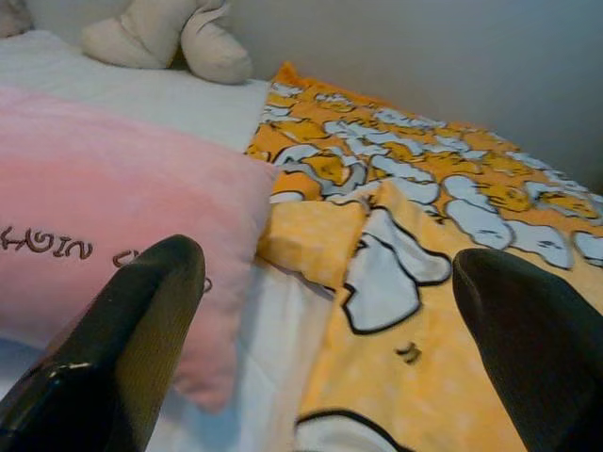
### How far from the camera would you say the surface at 297,163 is?
67.7 centimeters

### how far away is the surface at 315,183 from the camera in this shot
60.0 centimeters

### Tell which is farther away: the surface at 576,238 or the surface at 330,410.
the surface at 576,238

### I want to know how far the surface at 364,390 is from the camera.
29.3 centimeters

### camera to the surface at 374,174 distance pls
72.1 centimeters

### Compute the depth of the surface at 263,344 in camera coordinates.
34.5 centimeters

